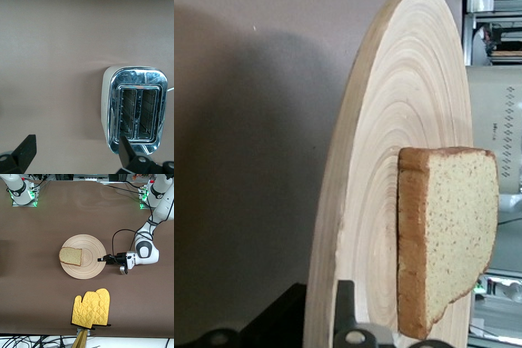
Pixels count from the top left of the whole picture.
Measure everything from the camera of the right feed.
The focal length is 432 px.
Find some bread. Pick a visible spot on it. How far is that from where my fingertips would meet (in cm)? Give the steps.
Where the fingertips would meet: at (317, 305), depth: about 16.4 cm
Bread: at (446, 234), depth: about 24.1 cm
Forward = object depth - fingertip depth = 24.1 - 16.4 = 7.7 cm
Right of the fingertips: about 6.7 cm
Down from the fingertips: about -1.1 cm
Straight-line distance = sqrt(forward^2 + right^2 + down^2) = sqrt(7.7^2 + 6.7^2 + (-1.1)^2) = 10.3 cm
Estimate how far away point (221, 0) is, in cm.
19.9
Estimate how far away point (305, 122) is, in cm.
29.5
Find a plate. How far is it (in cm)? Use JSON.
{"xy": [397, 116], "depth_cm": 22.0}
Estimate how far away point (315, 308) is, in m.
0.114
